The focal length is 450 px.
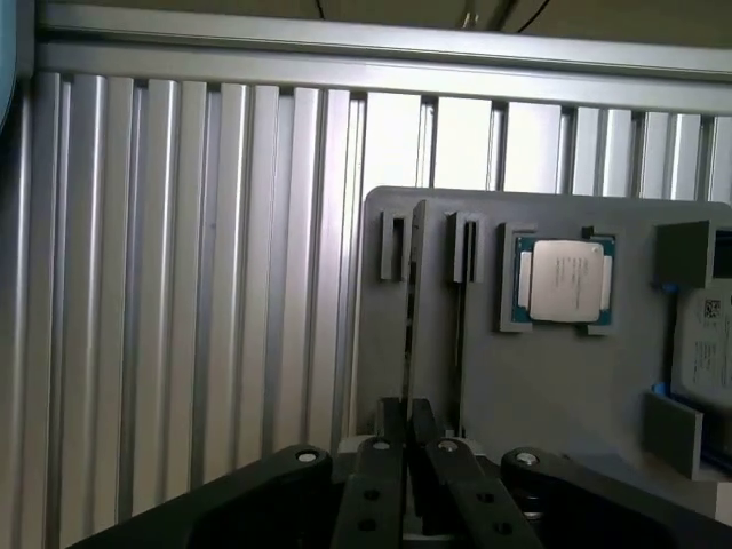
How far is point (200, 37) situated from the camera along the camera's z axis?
24.3 centimetres

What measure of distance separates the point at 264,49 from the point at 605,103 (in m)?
0.194

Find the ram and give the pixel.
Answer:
(413, 309)

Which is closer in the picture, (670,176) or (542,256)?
(542,256)

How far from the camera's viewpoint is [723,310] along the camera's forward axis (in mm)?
211

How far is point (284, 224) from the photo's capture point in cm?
25.2

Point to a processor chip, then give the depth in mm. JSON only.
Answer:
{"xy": [564, 280], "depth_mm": 232}

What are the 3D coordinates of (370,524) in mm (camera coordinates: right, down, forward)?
(1, 42, 77)

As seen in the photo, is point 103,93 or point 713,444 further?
point 103,93

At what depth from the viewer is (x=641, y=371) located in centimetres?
24.8

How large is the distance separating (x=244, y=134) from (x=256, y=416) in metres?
0.158

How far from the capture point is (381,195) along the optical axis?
24.5 cm

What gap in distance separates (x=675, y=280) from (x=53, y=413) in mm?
344

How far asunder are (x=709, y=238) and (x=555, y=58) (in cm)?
12.5

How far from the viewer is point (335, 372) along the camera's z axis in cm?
25.3

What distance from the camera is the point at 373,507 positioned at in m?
0.081

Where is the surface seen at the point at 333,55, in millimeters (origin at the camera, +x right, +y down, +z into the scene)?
(-18, -126, 251)

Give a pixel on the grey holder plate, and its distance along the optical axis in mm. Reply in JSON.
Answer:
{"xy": [536, 389], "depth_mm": 246}

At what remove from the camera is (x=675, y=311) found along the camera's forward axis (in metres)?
0.247
